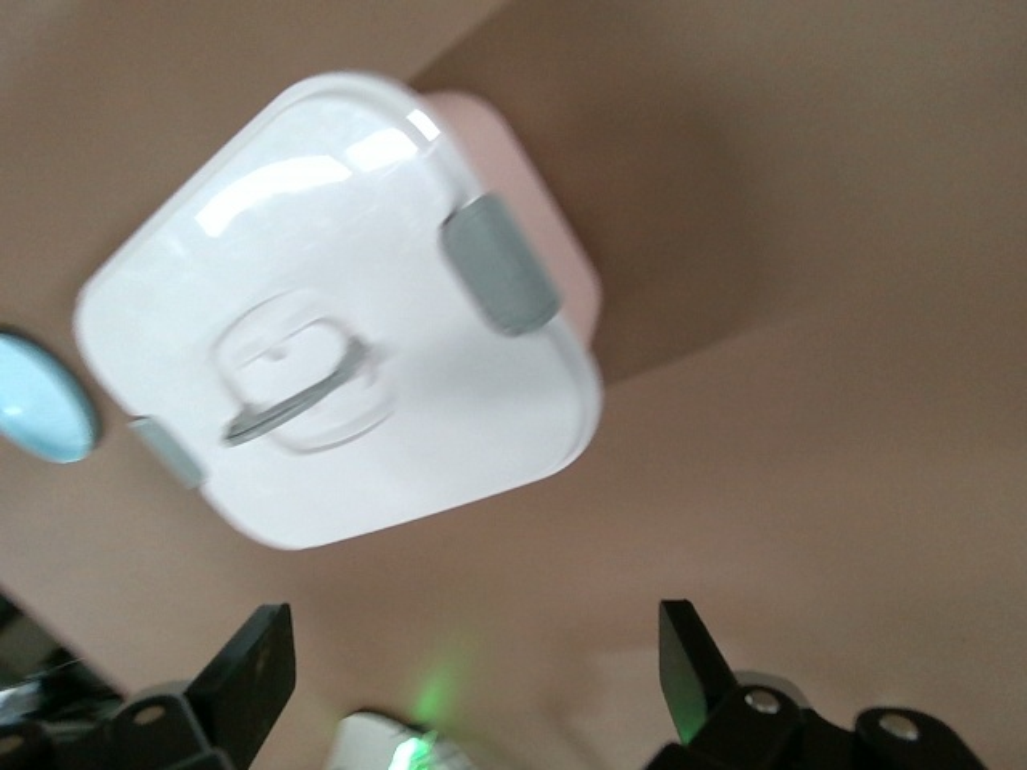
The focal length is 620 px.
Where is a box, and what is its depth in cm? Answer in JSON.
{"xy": [337, 305], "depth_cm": 33.3}
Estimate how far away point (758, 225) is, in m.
0.391
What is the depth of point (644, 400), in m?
0.486
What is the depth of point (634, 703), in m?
0.704
